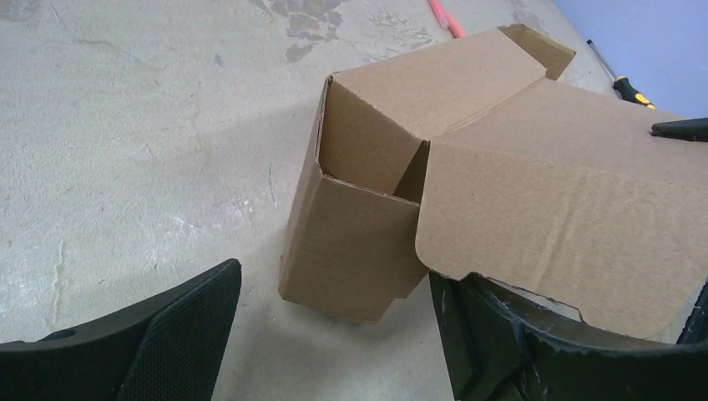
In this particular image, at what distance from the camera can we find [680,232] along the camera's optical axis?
0.321ft

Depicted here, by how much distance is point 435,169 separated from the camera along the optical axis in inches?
4.75

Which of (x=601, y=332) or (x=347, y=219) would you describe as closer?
(x=601, y=332)

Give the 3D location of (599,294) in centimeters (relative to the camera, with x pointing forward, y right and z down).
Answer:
(9.8, 6.6, 2.5)

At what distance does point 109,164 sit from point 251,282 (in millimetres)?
96

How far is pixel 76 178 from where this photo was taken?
0.573 feet

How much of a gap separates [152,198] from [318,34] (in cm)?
19.9

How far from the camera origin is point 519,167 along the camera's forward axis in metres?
0.11

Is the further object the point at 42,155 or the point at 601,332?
the point at 42,155

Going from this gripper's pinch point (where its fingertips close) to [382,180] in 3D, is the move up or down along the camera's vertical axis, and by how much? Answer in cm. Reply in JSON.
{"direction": "up", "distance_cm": 3.4}

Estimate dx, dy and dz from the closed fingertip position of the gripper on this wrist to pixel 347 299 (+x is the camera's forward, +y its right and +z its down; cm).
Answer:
(1.0, 0.3, 1.8)

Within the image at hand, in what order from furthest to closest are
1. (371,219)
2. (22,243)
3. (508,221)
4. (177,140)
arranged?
1. (177,140)
2. (22,243)
3. (371,219)
4. (508,221)

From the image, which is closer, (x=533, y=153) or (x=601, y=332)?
(x=601, y=332)

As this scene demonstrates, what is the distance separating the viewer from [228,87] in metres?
0.24

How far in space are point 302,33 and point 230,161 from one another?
0.14m

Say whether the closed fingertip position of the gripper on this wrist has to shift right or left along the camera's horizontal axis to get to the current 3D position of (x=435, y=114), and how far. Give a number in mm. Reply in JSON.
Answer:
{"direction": "right", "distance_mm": 39}

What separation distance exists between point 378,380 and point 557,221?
13.7cm

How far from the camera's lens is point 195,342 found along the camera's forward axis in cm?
10.1

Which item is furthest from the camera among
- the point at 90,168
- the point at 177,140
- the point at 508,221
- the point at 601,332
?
the point at 177,140

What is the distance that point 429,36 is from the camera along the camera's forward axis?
0.39 meters

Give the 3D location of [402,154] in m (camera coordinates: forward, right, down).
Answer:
(0.135, 0.016, -0.019)

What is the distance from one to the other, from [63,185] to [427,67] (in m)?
0.19

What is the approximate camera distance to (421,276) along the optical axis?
14.5 centimetres

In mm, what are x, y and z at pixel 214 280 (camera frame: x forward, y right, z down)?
(114, -47, 25)

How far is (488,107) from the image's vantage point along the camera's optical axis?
0.16 metres

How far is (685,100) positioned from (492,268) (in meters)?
0.70

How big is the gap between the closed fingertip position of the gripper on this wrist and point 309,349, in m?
0.07
